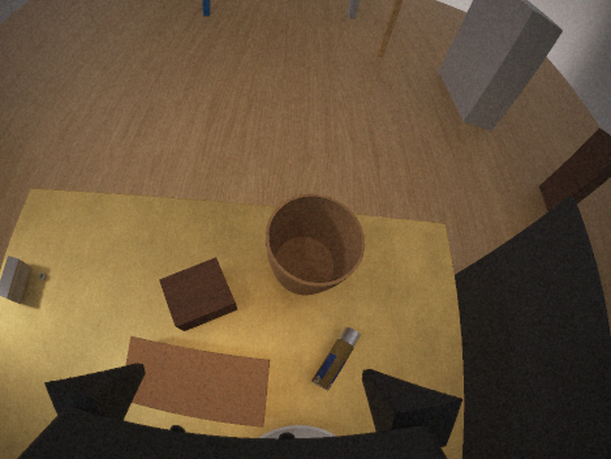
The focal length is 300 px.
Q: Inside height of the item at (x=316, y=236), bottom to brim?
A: Roughly 2.9 inches.
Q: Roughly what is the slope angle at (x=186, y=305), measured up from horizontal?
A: Roughly 0°.
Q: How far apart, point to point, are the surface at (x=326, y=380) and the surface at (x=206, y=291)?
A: Roughly 6.0 inches.
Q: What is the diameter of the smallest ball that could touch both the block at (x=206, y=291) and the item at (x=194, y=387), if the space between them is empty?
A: Roughly 0.8 inches.
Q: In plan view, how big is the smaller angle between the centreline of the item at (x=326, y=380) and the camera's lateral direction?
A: Roughly 58°.
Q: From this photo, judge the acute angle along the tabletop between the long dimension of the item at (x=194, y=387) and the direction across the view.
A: Roughly 3°.
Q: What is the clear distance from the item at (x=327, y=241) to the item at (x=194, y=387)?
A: Roughly 2.8 inches.
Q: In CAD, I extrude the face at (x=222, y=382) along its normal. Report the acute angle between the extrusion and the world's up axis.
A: Roughly 0°.
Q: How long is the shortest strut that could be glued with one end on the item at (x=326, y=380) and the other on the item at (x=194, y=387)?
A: Roughly 1.8 inches.
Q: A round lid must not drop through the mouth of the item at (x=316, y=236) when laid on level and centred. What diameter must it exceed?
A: Roughly 3.6 inches.
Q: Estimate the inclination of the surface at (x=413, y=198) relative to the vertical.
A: Roughly 90°.
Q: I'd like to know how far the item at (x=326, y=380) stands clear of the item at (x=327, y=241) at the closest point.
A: Roughly 1.8 inches.
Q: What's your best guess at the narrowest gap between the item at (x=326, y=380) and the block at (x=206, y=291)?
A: Roughly 4.3 inches.
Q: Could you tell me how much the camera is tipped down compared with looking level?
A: Roughly 62°.
